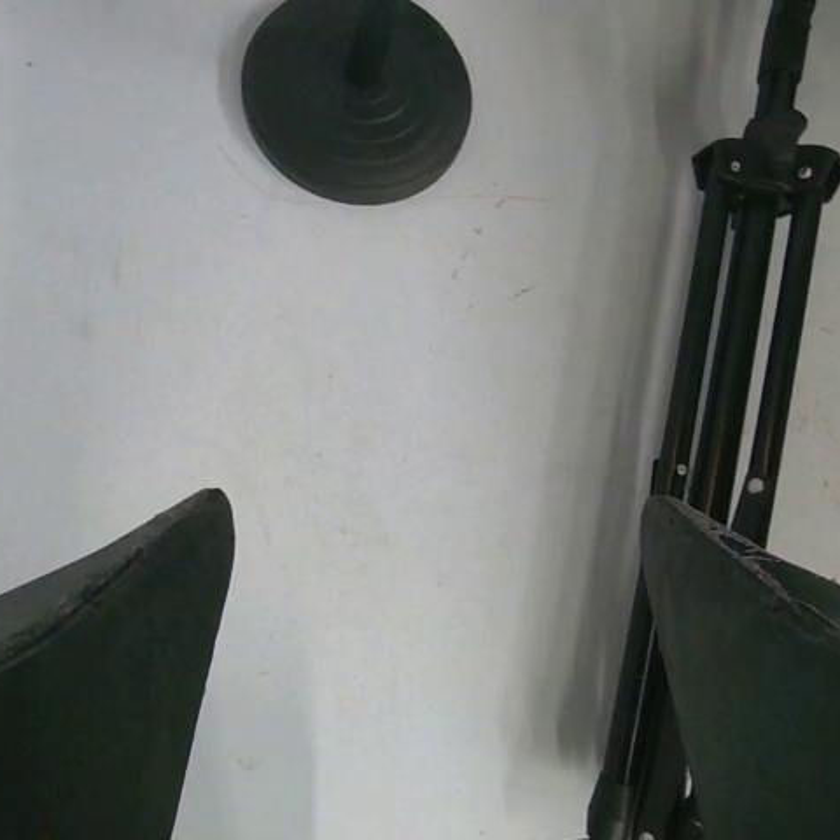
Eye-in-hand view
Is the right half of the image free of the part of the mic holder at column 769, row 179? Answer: no
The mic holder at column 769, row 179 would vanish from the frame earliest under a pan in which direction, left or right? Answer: left
